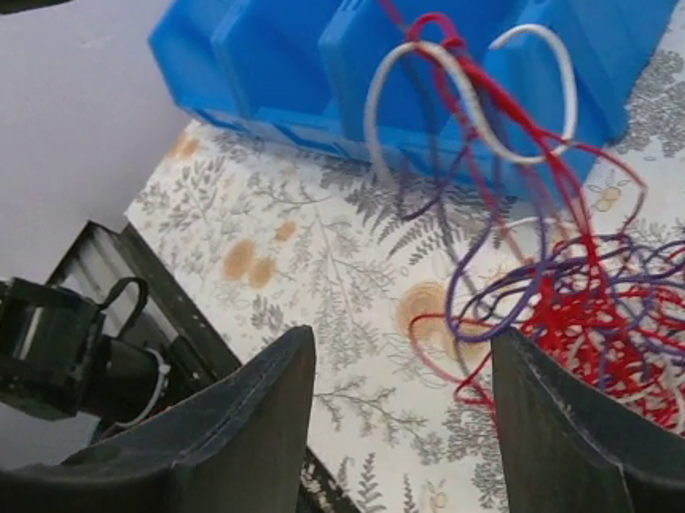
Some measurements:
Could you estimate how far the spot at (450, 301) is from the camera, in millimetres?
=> 380 millimetres.
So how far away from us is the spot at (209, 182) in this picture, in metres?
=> 0.656 metres.
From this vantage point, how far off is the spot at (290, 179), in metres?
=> 0.559 metres.
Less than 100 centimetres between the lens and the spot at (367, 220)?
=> Yep.
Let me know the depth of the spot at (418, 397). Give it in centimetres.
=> 36.7 centimetres.
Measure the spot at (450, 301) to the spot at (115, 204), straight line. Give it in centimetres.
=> 54.7 centimetres.
